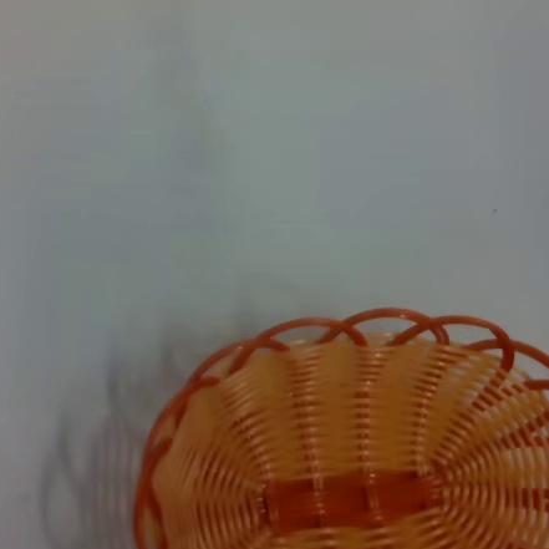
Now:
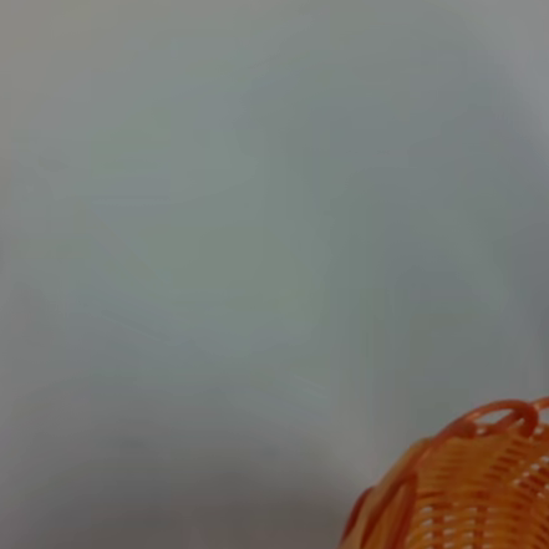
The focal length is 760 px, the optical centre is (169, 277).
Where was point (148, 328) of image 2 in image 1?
[330, 171]
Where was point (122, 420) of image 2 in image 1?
[288, 260]
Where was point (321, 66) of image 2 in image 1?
out of view
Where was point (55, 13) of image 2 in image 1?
out of view
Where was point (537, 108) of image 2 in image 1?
out of view
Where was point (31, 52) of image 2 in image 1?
out of view
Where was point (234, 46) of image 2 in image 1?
out of view
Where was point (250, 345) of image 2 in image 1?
[436, 210]
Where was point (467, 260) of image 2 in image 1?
out of view
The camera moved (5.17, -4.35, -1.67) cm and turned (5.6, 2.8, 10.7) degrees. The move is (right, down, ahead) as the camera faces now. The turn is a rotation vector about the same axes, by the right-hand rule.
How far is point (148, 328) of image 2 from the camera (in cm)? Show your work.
Match in image 1: (330, 171)
Lens distortion: small
Corrected for the turn = (330, 171) rotated by (-5.6, -2.8, -10.7) degrees = (275, 222)
Shift in x = 275 - 148 = 127 px
Pixels from centre = 275 - 169 = 106 px
Depth = (focal length * move right - pixels from centre * move ahead) / shift = (760 * 5.17 - 106 * (-1.67)) / 127 = (3929.2 - (-177.02)) / 127 = 4106.22 / 127 = 32.3 cm
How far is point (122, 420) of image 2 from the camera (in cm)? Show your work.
Match in image 1: (288, 260)
Lens distortion: small
Corrected for the turn = (288, 260) rotated by (-5.6, -2.8, -10.7) degrees = (252, 316)
Shift in x = 252 - 122 = 130 px
Pixels from centre = 252 - 169 = 83 px
Depth = (focal length * move right - pixels from centre * move ahead) / shift = (760 * 5.17 - 83 * (-1.67)) / 130 = (3929.2 - (-138.61)) / 130 = 4067.81 / 130 = 31.3 cm
